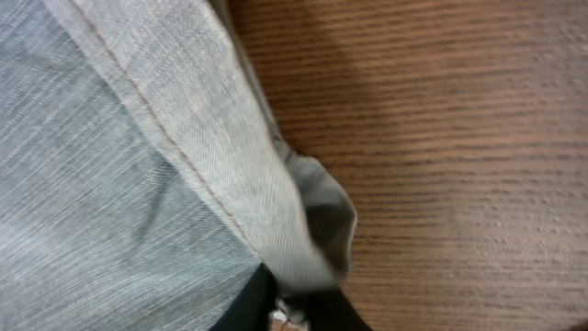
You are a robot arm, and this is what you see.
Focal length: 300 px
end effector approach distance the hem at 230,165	1.5 cm
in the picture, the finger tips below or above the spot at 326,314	Above
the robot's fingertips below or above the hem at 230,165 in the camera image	Below
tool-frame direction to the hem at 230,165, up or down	Up
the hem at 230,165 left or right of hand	Left
